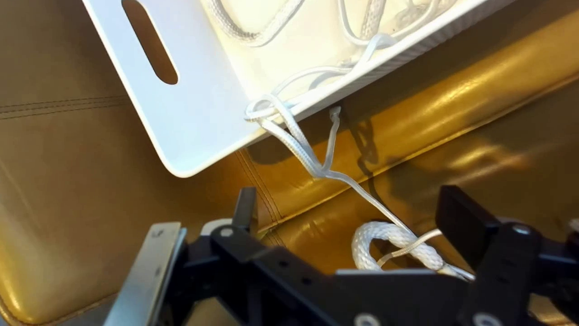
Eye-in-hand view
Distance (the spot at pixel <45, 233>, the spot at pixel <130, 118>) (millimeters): 147
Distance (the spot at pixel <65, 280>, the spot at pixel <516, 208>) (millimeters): 394
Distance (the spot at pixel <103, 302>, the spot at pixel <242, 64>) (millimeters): 288
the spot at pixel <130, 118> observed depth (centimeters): 36.3
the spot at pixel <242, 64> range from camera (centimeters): 40.8
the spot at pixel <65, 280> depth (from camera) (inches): 9.9
